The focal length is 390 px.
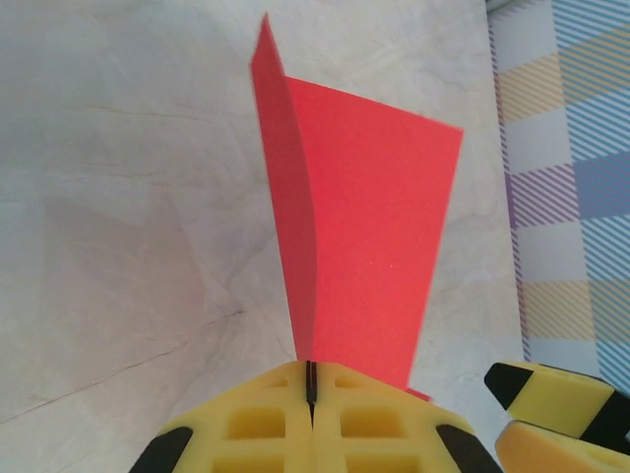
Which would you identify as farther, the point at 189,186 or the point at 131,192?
the point at 189,186

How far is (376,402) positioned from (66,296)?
0.146m

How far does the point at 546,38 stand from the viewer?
0.553m

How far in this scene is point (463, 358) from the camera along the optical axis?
412 mm

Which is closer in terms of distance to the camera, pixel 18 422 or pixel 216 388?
pixel 18 422

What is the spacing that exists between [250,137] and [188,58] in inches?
2.16

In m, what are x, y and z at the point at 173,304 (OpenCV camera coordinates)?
(-0.068, 0.033, 0.194)

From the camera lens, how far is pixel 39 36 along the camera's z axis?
16.3 cm

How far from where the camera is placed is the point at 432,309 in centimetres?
37.6

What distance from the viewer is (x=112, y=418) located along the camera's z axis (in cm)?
16.9

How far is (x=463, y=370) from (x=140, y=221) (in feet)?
1.195

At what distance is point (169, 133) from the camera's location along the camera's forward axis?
0.660ft

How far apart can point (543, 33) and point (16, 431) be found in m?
0.713

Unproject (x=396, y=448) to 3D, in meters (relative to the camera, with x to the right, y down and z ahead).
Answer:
(0.013, 0.031, 0.057)

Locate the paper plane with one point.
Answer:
(365,218)

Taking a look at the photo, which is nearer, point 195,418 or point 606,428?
point 195,418

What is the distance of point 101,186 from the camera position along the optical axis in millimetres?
175

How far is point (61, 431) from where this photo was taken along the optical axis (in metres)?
0.155
